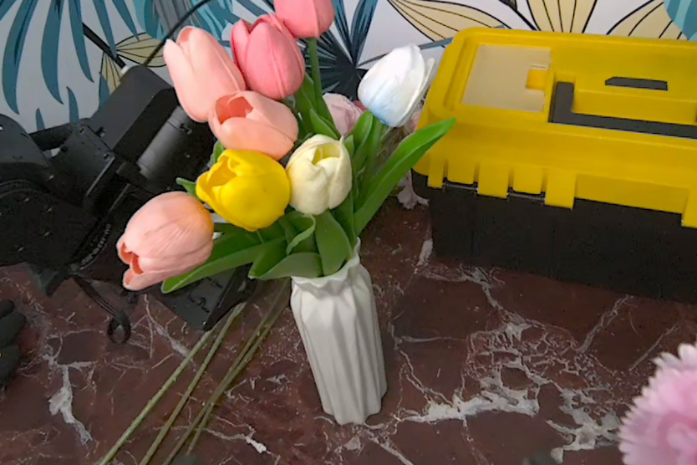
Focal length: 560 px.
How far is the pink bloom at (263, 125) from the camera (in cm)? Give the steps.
Real span ≈ 4.3 cm
Edge pixels: (213, 113), (296, 133)
Apparent span = sqrt((296 - 213)^2 + (133 - 113)^2) = 85 px
Depth = focal length * real span / apparent span = 560 * 4.3 / 85 = 28.3 cm
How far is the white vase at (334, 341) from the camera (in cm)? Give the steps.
Real span ≈ 5.5 cm
Edge pixels: (307, 350), (378, 328)
Apparent span = sqrt((378 - 307)^2 + (350 - 328)^2) = 74 px
Depth = focal length * real span / apparent span = 560 * 5.5 / 74 = 41.6 cm
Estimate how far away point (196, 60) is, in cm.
28.1
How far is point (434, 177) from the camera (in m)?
0.490
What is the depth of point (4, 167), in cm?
28.5
